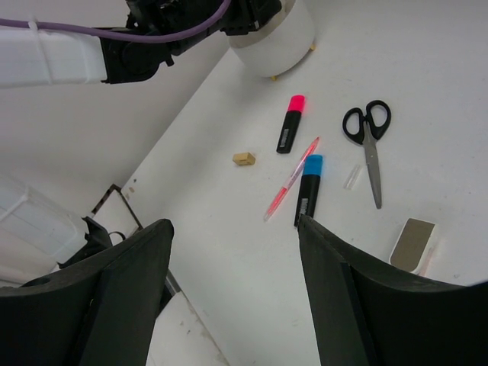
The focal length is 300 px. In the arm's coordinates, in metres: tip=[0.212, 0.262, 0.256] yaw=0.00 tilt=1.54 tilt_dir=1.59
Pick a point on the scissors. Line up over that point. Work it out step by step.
Scissors: at (370, 133)
Where the gripper would land: (372, 319)
Offset right in the image ≈ 0.060 m
Offset up in the image ≈ 0.220 m
Image right, in the arm's axes = (cos(yaw), sin(yaw)) = (cos(0.00), sin(0.00)) = (1.000, 0.000)
Image up, in the arm's axes = (-sin(yaw), cos(yaw)) = (0.000, 1.000)
Move = offset right · image right + offset up · image up = 0.060 · (1.000, 0.000) + 0.220 · (0.000, 1.000) = (0.060, 0.220) m
New position = tip + move = (0.212, 0.262) + (0.060, 0.220) = (0.272, 0.482) m
Length of the move = √(0.060² + 0.220²) = 0.228 m
Lined up to begin with (within 0.02 m)? 0.228 ≥ 0.02, so no
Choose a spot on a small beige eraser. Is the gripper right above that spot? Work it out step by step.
Small beige eraser: at (245, 158)
Where the gripper would land: (372, 319)
Offset right in the image ≈ -0.130 m
Offset up in the image ≈ 0.263 m
Image right, in the arm's axes = (cos(yaw), sin(yaw)) = (cos(0.00), sin(0.00)) = (1.000, 0.000)
Image up, in the arm's axes = (-sin(yaw), cos(yaw)) = (0.000, 1.000)
Move = offset right · image right + offset up · image up = -0.130 · (1.000, 0.000) + 0.263 · (0.000, 1.000) = (-0.130, 0.263) m
New position = tip + move = (0.212, 0.262) + (-0.130, 0.263) = (0.082, 0.525) m
Length of the move = √((-0.130)² + 0.263²) = 0.293 m
Lined up (within 0.02 m)? 0.293 ≥ 0.02, so no
